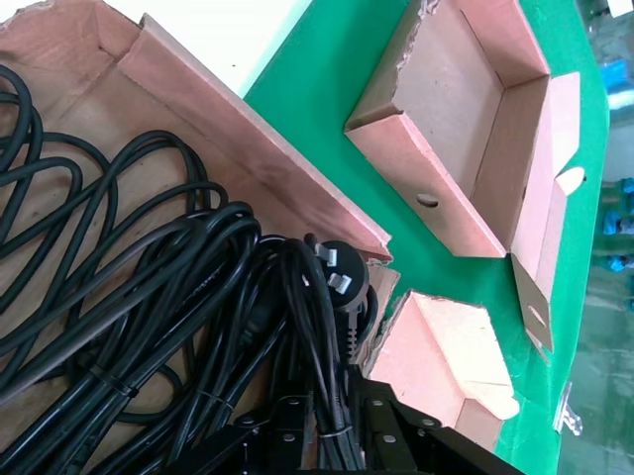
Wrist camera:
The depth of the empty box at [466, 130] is 400 millimeters.
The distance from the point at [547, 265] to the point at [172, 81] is 499 millimeters.
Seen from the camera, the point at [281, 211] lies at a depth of 250 millimeters.
